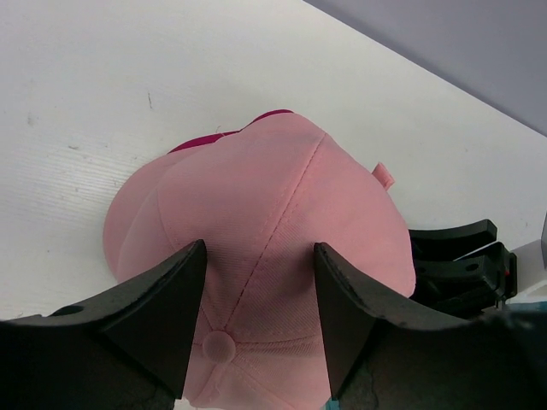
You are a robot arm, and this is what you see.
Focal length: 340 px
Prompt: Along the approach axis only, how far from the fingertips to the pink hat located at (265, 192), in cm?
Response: 1.9cm in the pointing direction.

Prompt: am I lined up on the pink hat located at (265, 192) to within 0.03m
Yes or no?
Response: yes

